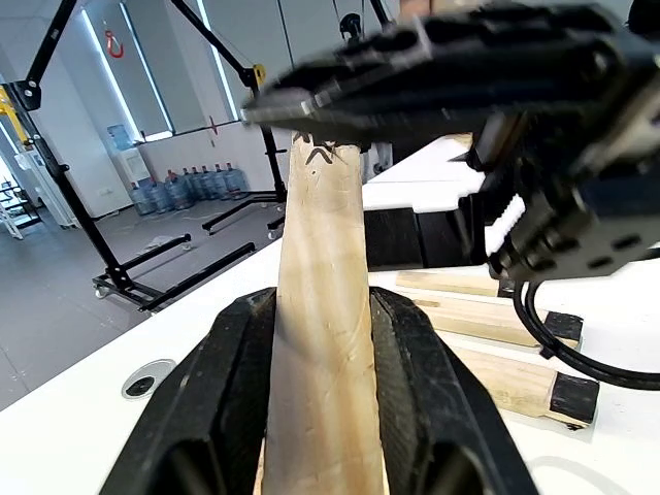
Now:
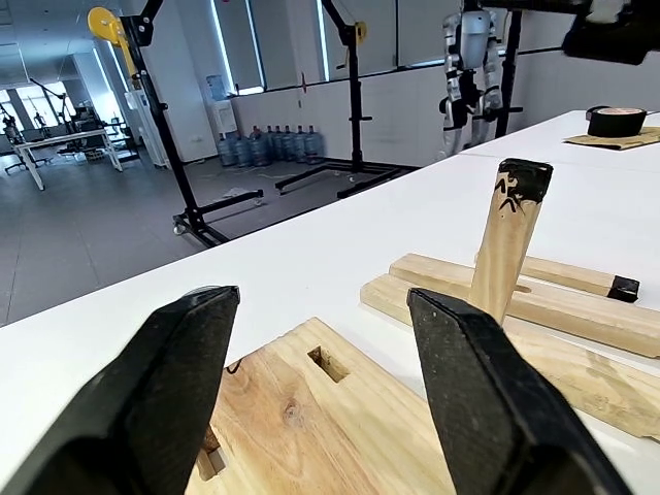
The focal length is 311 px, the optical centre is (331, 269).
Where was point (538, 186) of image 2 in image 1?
moved
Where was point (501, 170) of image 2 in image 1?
moved
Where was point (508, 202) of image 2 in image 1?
moved
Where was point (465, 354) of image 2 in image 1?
on the gripper
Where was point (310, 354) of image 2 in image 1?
hidden
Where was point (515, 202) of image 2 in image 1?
moved
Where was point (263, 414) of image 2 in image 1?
hidden
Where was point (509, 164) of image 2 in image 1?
moved
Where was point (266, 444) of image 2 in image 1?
out of view
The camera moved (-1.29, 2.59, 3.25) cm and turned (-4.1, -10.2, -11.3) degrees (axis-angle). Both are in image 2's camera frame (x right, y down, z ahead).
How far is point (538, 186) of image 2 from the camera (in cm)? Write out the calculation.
In image 1: it moved, so can't triangulate
Depth by eye: about 17.6 cm
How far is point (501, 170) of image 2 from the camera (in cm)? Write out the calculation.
In image 1: it moved, so can't triangulate
Depth by eye: about 18.5 cm
